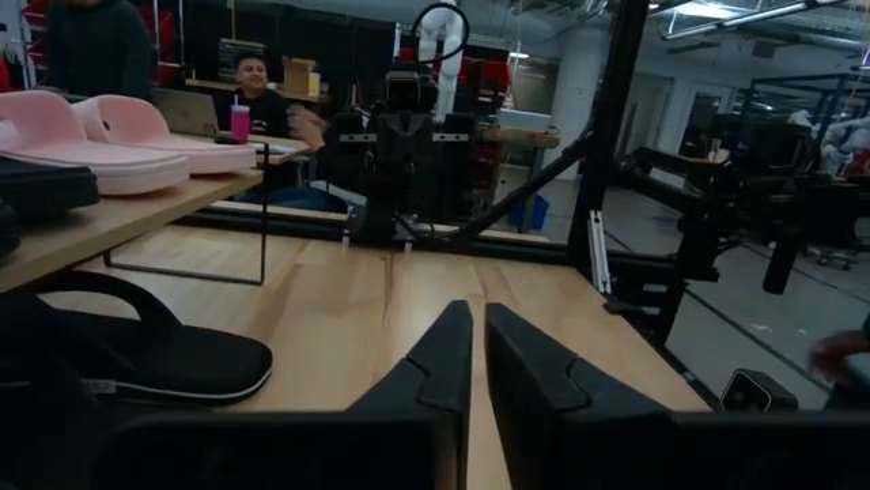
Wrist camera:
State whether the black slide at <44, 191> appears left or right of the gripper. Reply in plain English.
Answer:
The side of the gripper that the black slide at <44, 191> is on is the left.
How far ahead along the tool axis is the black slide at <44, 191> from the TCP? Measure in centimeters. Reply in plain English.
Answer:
In the gripper's forward direction, the gap from the tips to the black slide at <44, 191> measures 15.6 centimetres.
